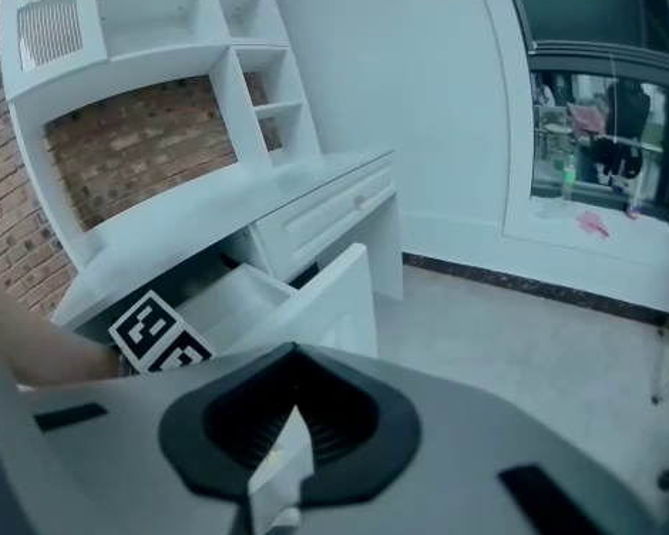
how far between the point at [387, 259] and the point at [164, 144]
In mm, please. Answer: 1076
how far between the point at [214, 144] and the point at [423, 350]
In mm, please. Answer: 1260
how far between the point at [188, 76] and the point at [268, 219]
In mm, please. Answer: 796
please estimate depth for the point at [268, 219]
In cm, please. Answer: 37.1
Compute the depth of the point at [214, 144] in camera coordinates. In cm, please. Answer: 75.7
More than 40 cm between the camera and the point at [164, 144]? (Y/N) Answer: Y
